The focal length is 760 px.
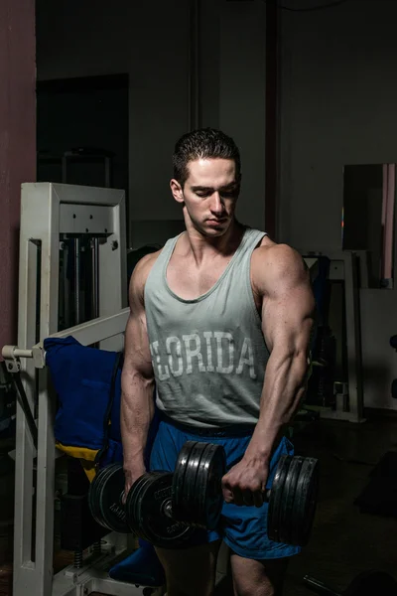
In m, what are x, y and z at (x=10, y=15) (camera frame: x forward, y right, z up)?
(2.35, -0.59, 0.88)

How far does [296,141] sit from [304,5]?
0.89 meters

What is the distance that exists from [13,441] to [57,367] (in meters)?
0.79

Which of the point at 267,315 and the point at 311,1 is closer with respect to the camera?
the point at 267,315

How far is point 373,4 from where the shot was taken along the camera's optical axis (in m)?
4.87

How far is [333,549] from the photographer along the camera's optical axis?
9.73 feet

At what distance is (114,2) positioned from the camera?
542 centimetres

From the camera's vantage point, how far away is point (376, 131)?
193 inches

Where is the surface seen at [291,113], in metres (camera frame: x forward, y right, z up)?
(5.18, 0.64, 1.26)

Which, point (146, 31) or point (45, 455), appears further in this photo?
point (146, 31)

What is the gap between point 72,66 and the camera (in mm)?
5559

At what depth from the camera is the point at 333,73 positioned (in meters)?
5.02

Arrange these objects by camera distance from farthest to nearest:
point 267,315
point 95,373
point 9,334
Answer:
point 9,334, point 95,373, point 267,315

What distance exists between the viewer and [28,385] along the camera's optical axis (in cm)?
232

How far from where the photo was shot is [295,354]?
5.62ft

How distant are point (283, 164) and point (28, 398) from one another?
3340 mm

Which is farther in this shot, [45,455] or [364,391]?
[364,391]

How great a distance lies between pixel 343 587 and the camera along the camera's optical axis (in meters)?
2.63

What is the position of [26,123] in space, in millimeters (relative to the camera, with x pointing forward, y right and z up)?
(2461, -561, 567)

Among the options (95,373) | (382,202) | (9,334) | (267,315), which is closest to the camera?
(267,315)

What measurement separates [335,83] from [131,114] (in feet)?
4.80

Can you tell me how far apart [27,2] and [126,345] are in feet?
3.98

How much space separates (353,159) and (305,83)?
0.63 meters
